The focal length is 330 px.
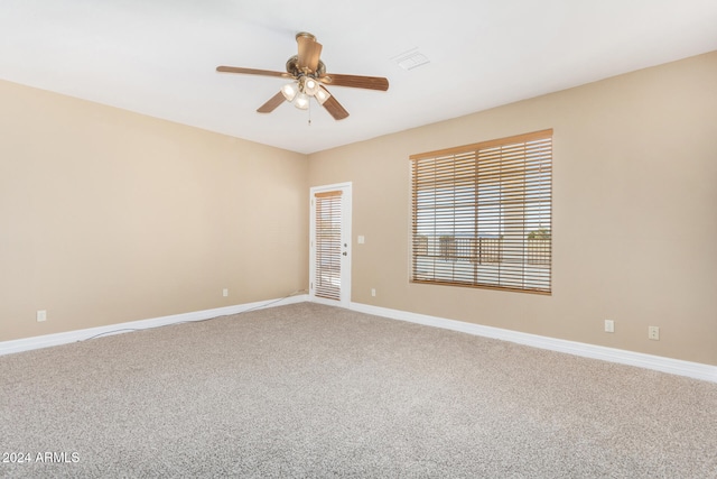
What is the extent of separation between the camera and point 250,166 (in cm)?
523

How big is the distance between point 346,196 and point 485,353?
3.20 meters

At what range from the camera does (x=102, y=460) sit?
5.43ft

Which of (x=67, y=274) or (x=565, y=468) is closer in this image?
(x=565, y=468)

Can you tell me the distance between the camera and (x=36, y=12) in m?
2.25

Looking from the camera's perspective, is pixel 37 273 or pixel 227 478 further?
pixel 37 273

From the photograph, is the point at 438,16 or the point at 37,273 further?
the point at 37,273

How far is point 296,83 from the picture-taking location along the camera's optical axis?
2512 millimetres

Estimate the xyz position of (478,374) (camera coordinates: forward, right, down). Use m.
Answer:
(2.79, 1.03, 1.15)

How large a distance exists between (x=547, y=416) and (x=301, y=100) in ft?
9.30

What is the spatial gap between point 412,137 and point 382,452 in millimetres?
3941

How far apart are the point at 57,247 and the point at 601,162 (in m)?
5.67

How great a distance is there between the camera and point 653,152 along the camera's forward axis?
2.93m

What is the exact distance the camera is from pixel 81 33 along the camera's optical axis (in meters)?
2.47

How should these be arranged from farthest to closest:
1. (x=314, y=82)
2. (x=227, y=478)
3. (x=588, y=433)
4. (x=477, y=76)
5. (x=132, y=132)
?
(x=132, y=132) > (x=477, y=76) > (x=314, y=82) > (x=588, y=433) > (x=227, y=478)

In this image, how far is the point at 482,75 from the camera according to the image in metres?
3.09

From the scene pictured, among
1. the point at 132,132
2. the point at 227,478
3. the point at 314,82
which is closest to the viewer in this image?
the point at 227,478

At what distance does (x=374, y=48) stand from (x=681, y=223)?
9.85ft

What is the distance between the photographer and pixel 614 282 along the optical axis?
311 centimetres

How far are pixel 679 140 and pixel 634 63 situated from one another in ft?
2.56

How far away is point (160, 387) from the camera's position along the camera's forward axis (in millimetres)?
2480

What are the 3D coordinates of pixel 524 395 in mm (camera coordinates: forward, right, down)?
(2402, 1224, 1146)

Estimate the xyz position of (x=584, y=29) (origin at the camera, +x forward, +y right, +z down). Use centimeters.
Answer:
(240, 166, -154)
